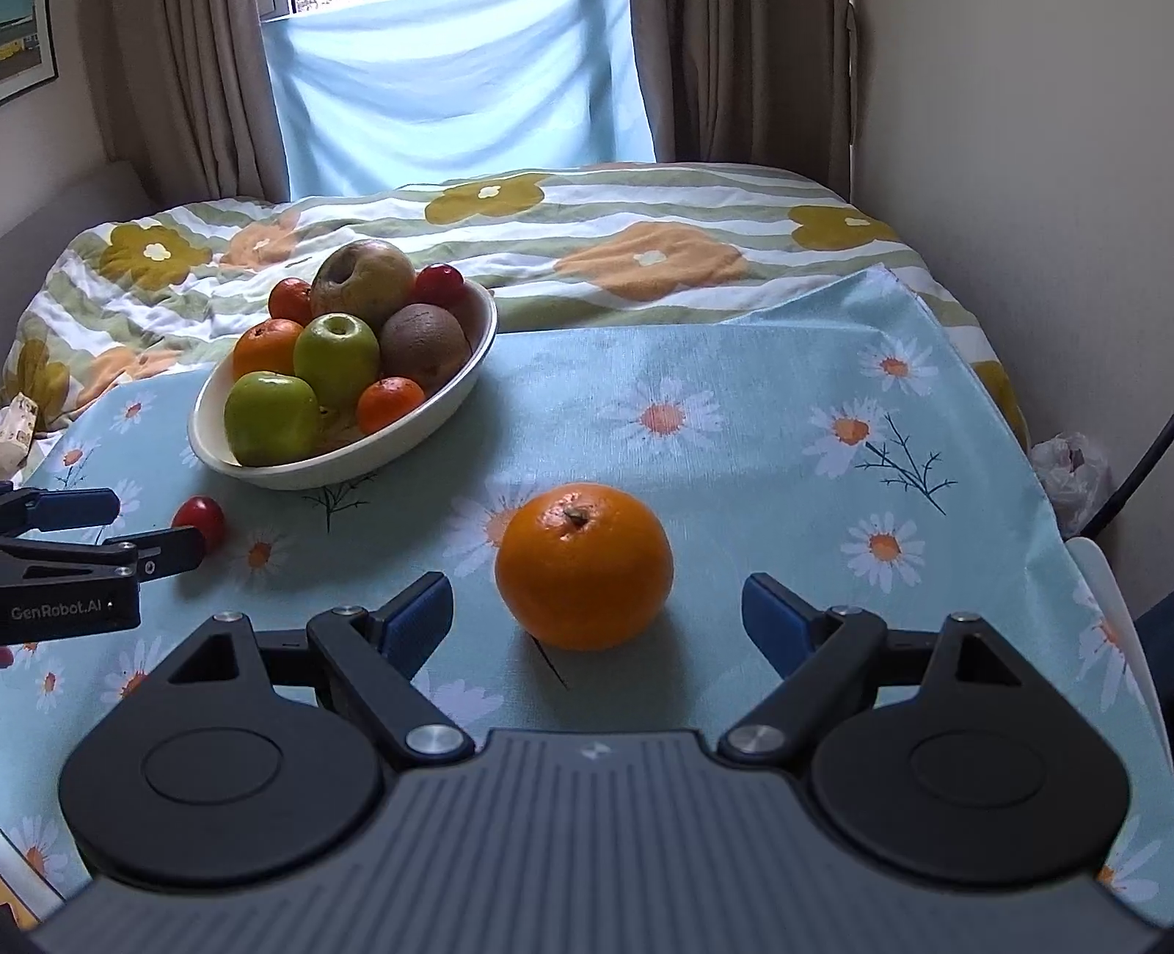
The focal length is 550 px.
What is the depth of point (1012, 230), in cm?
63.2
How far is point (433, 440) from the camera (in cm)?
27.5
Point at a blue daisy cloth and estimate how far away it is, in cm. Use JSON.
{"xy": [734, 412], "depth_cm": 27.2}
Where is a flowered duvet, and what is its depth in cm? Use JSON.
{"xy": [588, 213], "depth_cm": 94.0}
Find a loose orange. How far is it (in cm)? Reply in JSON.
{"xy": [584, 577], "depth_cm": 16.3}
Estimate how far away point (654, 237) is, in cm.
82.2
